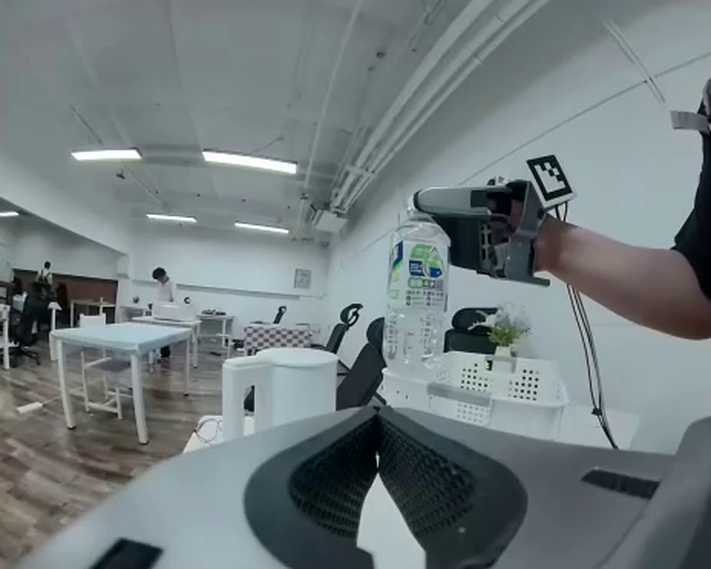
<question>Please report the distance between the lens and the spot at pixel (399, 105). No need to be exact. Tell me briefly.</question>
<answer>Maybe 1.6 m.</answer>
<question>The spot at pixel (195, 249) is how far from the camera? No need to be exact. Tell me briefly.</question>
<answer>5.3 m, roughly.</answer>
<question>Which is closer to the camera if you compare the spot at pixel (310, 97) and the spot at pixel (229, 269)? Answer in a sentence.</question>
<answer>The spot at pixel (310, 97) sits closer.</answer>
